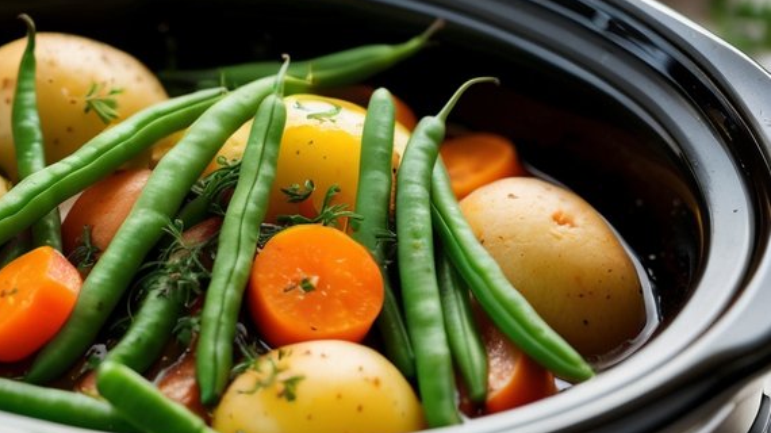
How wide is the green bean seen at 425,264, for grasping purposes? 1.0 cm
